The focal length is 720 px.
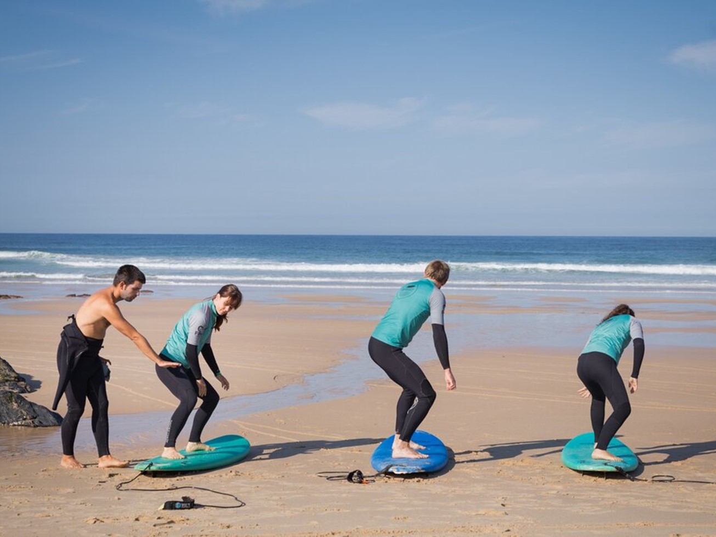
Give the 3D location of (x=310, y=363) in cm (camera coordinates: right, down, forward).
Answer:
(-74, 151, 1137)

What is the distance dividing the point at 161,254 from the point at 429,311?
58.8 metres

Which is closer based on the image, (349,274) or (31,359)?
(31,359)

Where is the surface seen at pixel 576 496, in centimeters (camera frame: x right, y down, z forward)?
(161, 168, 526)

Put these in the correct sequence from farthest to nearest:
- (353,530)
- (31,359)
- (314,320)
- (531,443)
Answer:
(314,320), (31,359), (531,443), (353,530)

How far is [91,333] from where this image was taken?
5.72 meters

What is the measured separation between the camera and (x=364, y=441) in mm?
7055

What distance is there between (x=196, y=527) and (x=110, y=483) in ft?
4.33

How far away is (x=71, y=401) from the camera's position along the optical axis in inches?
230

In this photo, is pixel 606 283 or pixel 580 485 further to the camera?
pixel 606 283

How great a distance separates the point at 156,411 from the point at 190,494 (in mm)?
3243

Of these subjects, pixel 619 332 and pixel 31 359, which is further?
pixel 31 359

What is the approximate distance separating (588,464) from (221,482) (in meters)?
2.94

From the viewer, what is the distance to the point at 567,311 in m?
18.8

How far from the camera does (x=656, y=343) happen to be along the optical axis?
517 inches

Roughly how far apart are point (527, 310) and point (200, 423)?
46.1 feet

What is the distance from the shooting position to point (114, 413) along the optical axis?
27.0ft

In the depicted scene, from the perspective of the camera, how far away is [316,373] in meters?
10.6

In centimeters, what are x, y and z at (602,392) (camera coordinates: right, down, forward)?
(208, 106, 609)

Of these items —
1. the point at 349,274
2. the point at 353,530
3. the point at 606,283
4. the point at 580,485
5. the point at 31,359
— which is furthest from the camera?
the point at 349,274

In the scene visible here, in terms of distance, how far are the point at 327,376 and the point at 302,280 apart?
22245 millimetres

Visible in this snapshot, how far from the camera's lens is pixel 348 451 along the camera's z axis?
6695mm

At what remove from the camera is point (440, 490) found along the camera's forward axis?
5463 millimetres
